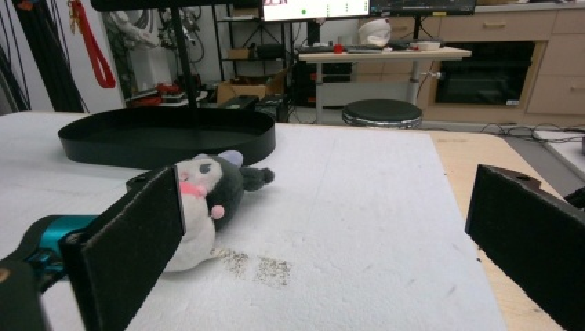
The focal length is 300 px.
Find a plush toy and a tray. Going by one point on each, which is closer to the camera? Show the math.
Plush toy: at (215, 179), depth ≈ 21.7 cm
Tray: at (145, 137), depth ≈ 44.4 cm
Depths: 21.7 < 44.4
Closer to the camera: plush toy
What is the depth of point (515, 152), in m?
0.40
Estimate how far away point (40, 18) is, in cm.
116.8
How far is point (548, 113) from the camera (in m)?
2.22
